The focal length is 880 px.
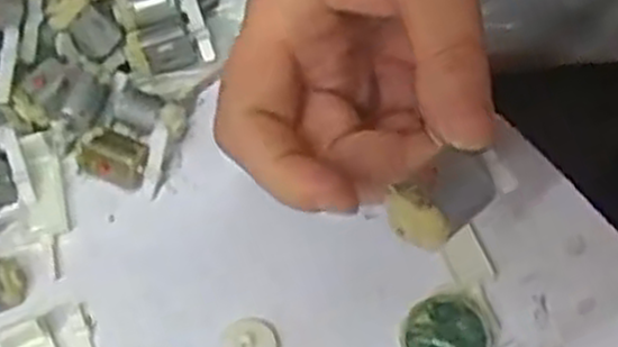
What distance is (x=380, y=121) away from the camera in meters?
0.295

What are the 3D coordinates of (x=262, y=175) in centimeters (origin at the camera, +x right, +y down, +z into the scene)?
(-1.2, 0.1, 23.8)

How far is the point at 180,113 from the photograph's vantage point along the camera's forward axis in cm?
36.9

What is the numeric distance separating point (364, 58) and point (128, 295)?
0.145 metres

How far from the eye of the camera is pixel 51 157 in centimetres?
37.0

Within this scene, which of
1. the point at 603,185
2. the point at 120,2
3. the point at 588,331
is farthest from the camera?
the point at 603,185

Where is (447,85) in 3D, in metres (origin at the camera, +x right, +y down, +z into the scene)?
(0.038, -0.024, 0.237)

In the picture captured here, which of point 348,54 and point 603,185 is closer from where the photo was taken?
point 348,54

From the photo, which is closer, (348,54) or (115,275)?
(348,54)

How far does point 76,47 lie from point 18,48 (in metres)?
0.023

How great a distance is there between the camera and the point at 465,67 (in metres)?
0.236

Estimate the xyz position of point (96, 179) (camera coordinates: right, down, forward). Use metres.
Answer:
(-0.087, 0.002, 0.369)

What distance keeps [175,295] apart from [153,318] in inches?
0.48

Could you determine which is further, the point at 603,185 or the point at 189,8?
the point at 603,185

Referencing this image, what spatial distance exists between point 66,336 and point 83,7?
13.4 cm

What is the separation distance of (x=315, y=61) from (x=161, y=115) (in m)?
0.123

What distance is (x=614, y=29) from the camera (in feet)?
3.061

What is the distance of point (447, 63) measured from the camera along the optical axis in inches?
9.33

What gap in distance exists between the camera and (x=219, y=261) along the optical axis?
35.5 centimetres

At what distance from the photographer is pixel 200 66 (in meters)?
0.388

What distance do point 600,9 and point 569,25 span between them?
0.125 feet

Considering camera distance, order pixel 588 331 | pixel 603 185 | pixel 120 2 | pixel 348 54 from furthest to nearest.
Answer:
pixel 603 185 → pixel 120 2 → pixel 588 331 → pixel 348 54

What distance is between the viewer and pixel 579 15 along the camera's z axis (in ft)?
2.986
